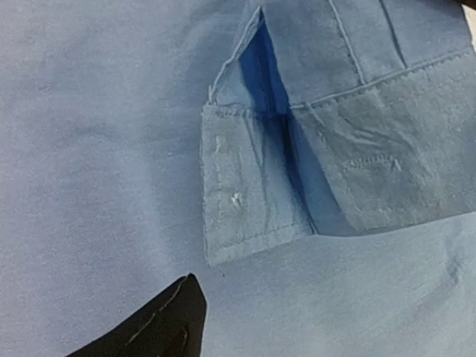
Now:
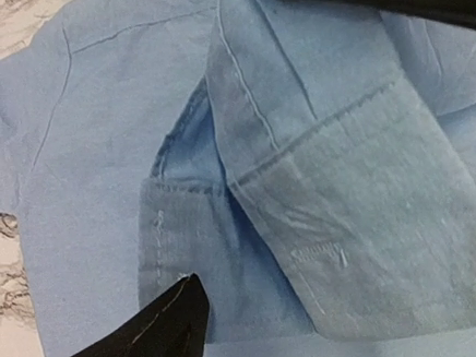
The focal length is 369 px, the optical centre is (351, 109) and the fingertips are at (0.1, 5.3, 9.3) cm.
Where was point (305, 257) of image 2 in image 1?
[355, 166]
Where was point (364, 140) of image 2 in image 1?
[440, 85]
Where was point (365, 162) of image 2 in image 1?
[437, 99]
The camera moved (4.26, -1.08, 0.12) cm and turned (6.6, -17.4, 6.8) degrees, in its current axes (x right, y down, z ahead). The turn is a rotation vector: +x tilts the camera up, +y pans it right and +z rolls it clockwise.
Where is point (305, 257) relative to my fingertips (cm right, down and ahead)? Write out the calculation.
Same point in image 1: (355, 166)
Lens distortion: large, but it has little effect on this depth
Corrected for the turn = (355, 166) rotated by (-6.6, 17.4, -6.8) degrees = (483, 207)
Shift in x = 483 - 305 = 178 px
Pixels from centre = 483 - 351 = 132 px
Depth = (focal length * move right - pixels from centre * move ahead) / shift = (369 * 4.26 - 132 * 0.12) / 178 = (1571.94 - 15.84) / 178 = 1556.1 / 178 = 8.7 cm
Right of the camera: about -1.2 cm
Down from the camera: about 3.7 cm
Offset = (right, down, depth) - fingertips = (-1.2, 3.7, 8.7) - (0.1, 5.3, 9.3) = (-1.3, -1.6, -0.6) cm
Would closing now pinch that exact spot? maybe
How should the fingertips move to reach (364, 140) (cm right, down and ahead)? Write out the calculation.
Same point in image 1: (440, 85)
Lens distortion: small
Corrected for the turn = (440, 85) rotated by (-6.6, 17.4, -6.8) degrees = (570, 108)
Shift in x = 570 - 364 = 206 px
Pixels from centre = 570 - 351 = 219 px
Depth = (focal length * move right - pixels from centre * move ahead) / shift = (369 * 4.26 - 219 * 0.12) / 206 = (1571.94 - 26.28) / 206 = 1545.66 / 206 = 7.5 cm
Right of the camera = (x - centre x) * depth / focal length = (364 - 351) * 7.5 / 369 = 0.3 cm
Down from the camera = (y - centre y) * depth / focal length = (140 - 109) * 7.5 / 369 = 0.6 cm
Offset = (right, down, depth) - fingertips = (0.3, 0.6, 7.5) - (0.1, 5.3, 9.3) = (0.2, -4.7, -1.8) cm
Would closing now pinch that exact spot? no
